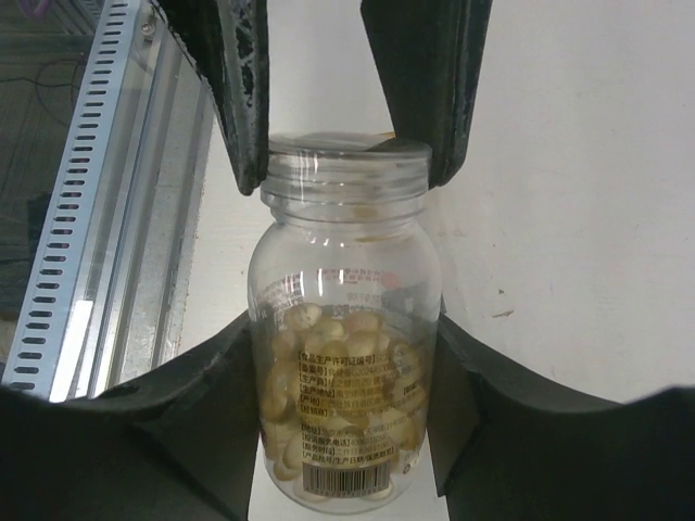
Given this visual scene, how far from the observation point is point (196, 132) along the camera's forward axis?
0.36 meters

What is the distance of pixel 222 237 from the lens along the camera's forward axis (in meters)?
0.33

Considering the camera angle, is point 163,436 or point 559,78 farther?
point 559,78

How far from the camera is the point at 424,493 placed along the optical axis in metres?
0.27

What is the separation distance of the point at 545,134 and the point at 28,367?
0.43 meters

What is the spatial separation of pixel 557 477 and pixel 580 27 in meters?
0.43

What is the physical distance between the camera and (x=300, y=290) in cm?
9.8

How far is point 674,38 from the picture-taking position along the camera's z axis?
35.8cm

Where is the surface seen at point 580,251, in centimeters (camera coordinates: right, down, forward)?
(17.1, -0.9, 31.0)

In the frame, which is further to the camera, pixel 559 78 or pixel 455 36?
pixel 559 78

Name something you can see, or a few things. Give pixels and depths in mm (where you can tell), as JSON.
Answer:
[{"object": "round clear vial", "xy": [345, 358]}, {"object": "metal rail", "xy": [98, 217], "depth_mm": 341}]

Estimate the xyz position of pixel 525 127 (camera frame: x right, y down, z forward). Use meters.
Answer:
(0.143, -0.110, 0.341)

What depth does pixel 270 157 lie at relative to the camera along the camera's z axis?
3.63 inches

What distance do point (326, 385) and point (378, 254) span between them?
0.03 meters

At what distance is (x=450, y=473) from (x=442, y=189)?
0.840 ft

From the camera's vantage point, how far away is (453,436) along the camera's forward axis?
9.8 cm

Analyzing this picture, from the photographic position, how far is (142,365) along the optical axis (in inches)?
12.05

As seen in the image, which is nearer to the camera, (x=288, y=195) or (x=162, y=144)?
(x=288, y=195)
